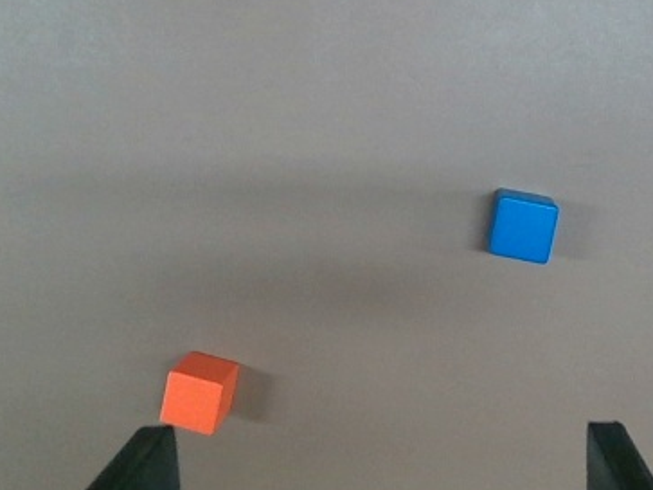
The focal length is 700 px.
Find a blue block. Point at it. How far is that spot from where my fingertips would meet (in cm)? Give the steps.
Where the fingertips would meet: pixel (383, 435), depth ≈ 16.4 cm
Blue block: pixel (522, 233), depth ≈ 57.5 cm
Ahead = object depth - fingertip depth = 57.5 - 16.4 = 41.1 cm
Right of the fingertips ≈ 8.8 cm
Down from the fingertips ≈ -1.7 cm
Straight-line distance = sqrt(ahead^2 + right^2 + down^2) = sqrt(41.1^2 + 8.8^2 + (-1.7)^2) = 42.1 cm
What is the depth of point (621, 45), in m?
0.596
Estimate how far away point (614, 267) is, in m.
0.624
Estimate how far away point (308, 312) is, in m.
0.646
